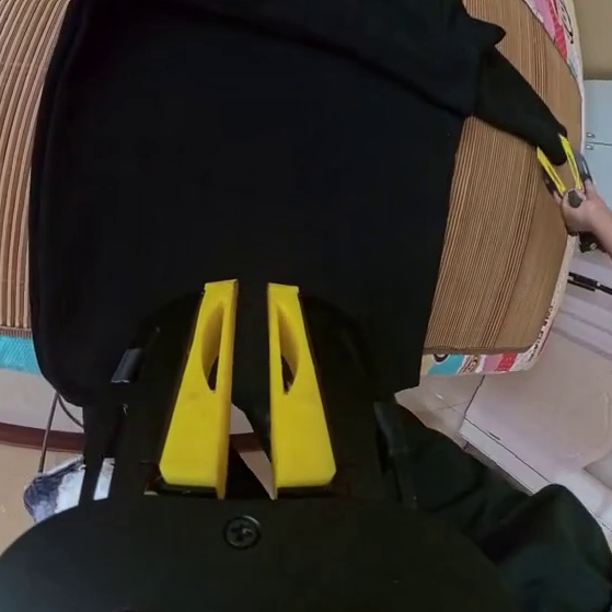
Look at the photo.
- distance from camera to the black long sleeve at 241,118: 198 millimeters.
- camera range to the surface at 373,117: 241 millimeters.
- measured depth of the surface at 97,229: 183 millimeters.
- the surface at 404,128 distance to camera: 255 millimeters.
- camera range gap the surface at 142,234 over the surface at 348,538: 149 millimeters.
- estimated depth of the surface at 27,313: 188 millimeters.
